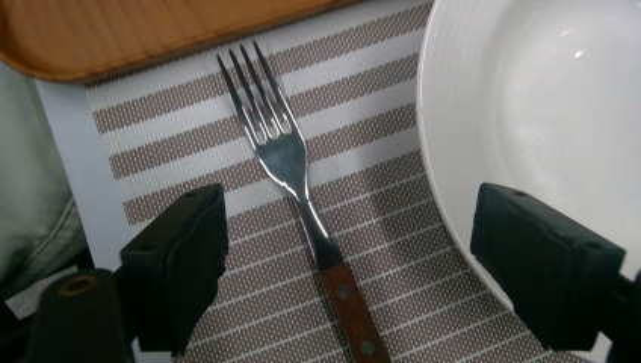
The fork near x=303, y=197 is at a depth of 155 millimetres.
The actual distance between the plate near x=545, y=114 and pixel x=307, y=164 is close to 117 millimetres.
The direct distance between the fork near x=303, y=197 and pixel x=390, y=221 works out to 43 millimetres.
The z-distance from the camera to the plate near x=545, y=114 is 158 millimetres.
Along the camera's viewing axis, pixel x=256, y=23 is 151 millimetres out.
